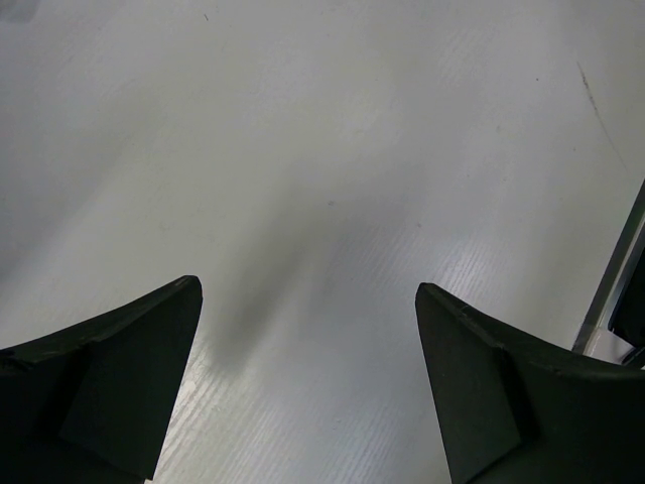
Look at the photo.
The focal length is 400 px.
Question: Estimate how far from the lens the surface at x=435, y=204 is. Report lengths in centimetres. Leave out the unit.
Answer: 27.6

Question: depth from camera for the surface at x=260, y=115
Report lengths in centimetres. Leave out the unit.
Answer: 27.1

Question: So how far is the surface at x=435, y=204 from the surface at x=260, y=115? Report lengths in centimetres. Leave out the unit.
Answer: 13.6

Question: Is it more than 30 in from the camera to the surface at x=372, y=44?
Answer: No.

